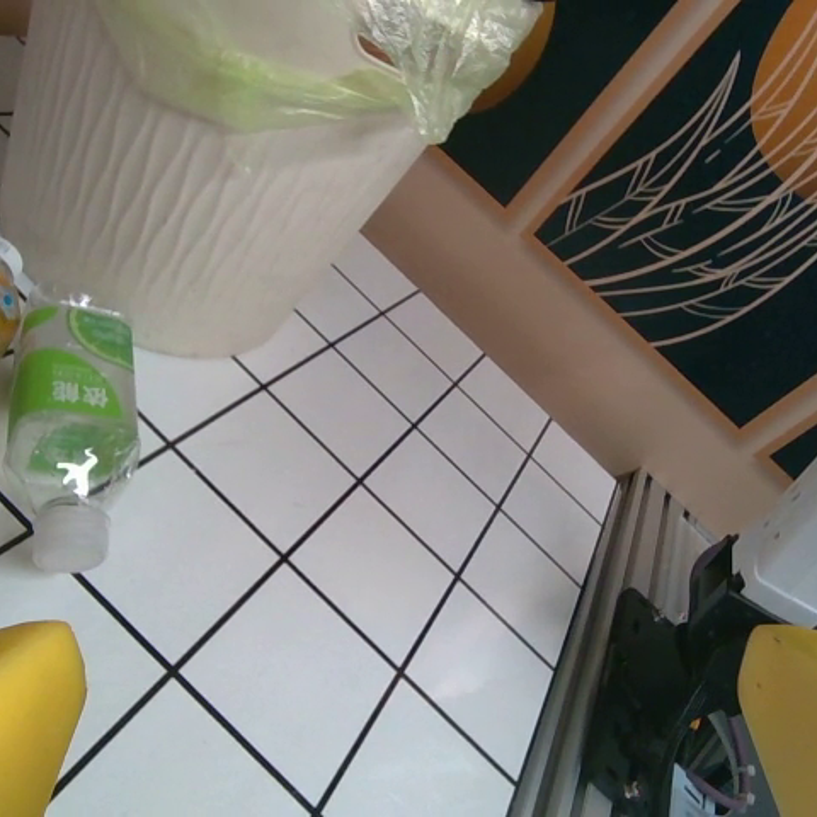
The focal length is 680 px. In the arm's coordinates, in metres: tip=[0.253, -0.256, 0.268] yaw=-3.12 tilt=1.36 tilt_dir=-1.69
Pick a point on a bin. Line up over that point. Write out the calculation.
Bin: pixel (201, 205)
Where the gripper would land: below the image
Offset right in the image ≈ -0.057 m
Offset up in the image ≈ 0.319 m
Image right, in the arm's axes = (cos(yaw), sin(yaw)) = (cos(-3.12), sin(-3.12)) = (-1.000, -0.022)
Image up, in the arm's axes = (-sin(yaw), cos(yaw)) = (0.022, -1.000)
Move = offset right · image right + offset up · image up = -0.057 · (-1.000, -0.022) + 0.319 · (0.022, -1.000) = (0.064, -0.318) m
Target = tip + move = (0.253, -0.256) + (0.064, -0.318) = (0.317, -0.574) m
Length of the move = √(0.064² + (-0.318)²) = 0.324 m
Lined up to begin with (within 0.02 m)? 0.324 ≥ 0.02, so no
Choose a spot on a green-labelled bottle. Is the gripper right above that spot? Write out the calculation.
Green-labelled bottle: pixel (74, 409)
Where the gripper would land: below the image
Offset right in the image ≈ -0.067 m
Offset up in the image ≈ 0.200 m
Image right, in the arm's axes = (cos(yaw), sin(yaw)) = (cos(-3.12), sin(-3.12)) = (-1.000, -0.022)
Image up, in the arm's axes = (-sin(yaw), cos(yaw)) = (0.022, -1.000)
Move = offset right · image right + offset up · image up = -0.067 · (-1.000, -0.022) + 0.200 · (0.022, -1.000) = (0.071, -0.199) m
Target = tip + move = (0.253, -0.256) + (0.071, -0.199) = (0.324, -0.455) m
Length of the move = √(0.071² + (-0.199)²) = 0.211 m
Lined up (within 0.02 m)? 0.211 ≥ 0.02, so no
